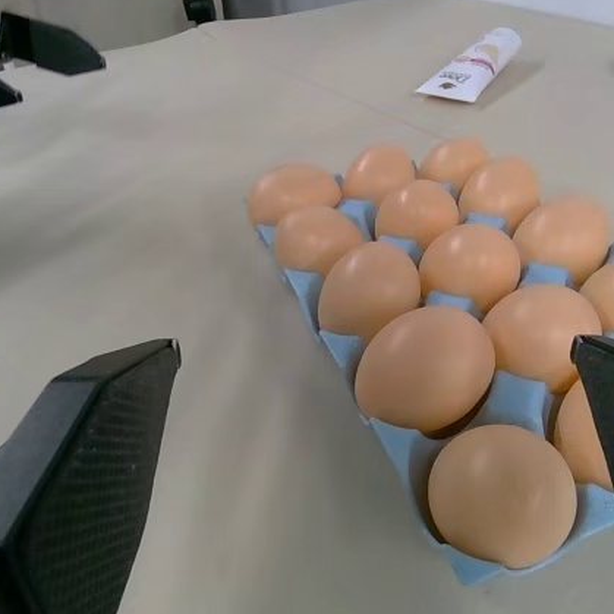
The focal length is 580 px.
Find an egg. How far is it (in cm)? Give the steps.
Pixel: (501, 488)
Opposite edges: (431, 470), (574, 518)
Apparent size = sqrt((574 - 431)**2 + (518 - 470)**2) = 151 px
True size ~ 4.1 cm
Distance = focal length * true size / apparent size = 580 * 4.1 / 151 = 15.7 cm
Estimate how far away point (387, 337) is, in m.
0.205
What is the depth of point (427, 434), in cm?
19.5
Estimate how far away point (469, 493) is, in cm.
16.3
